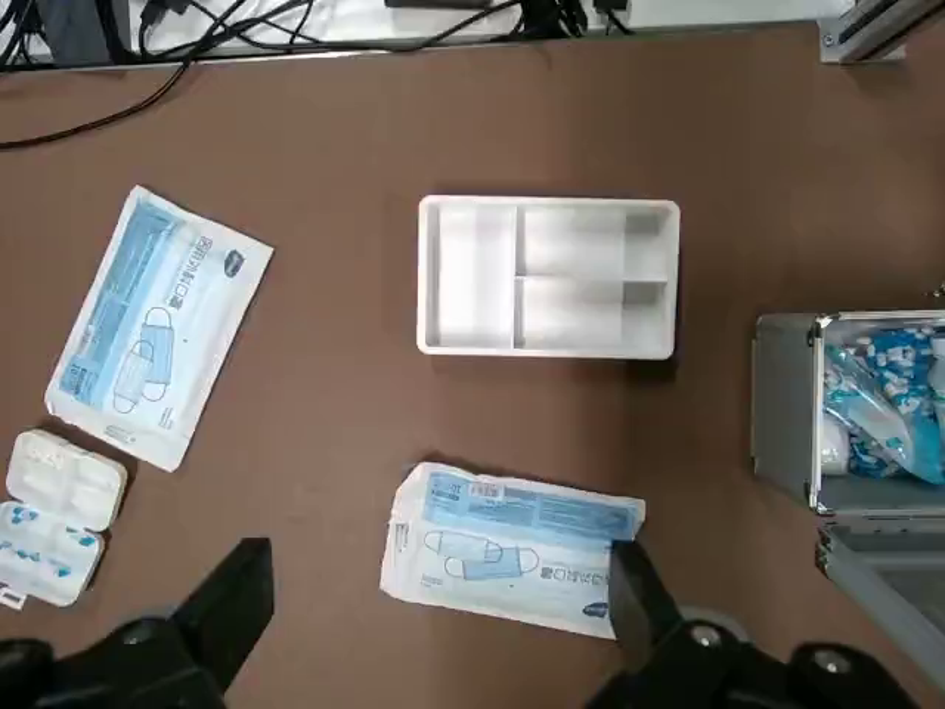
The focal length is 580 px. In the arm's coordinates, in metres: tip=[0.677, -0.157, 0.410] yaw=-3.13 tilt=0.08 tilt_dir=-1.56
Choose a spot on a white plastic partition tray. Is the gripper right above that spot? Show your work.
White plastic partition tray: pixel (529, 276)
Where the gripper would land: (473, 395)
Offset right in the picture ≈ 0.054 m
Offset up in the picture ≈ 0.114 m
Picture right, in the arm's axes = (cos(yaw), sin(yaw)) = (cos(-3.13), sin(-3.13)) = (-1.000, -0.012)
Picture up, in the arm's axes = (-sin(yaw), cos(yaw)) = (0.012, -1.000)
Move = offset right × picture right + offset up × picture up = 0.054 × (-1.000, -0.012) + 0.114 × (0.012, -1.000) = (-0.053, -0.115) m
New position = tip + move = (0.677, -0.157) + (-0.053, -0.115) = (0.624, -0.272) m
Distance to move = √((-0.053)² + (-0.115)²) = 0.127 m
Lined up (within 0.02 m)? 0.127 ≥ 0.02, so no
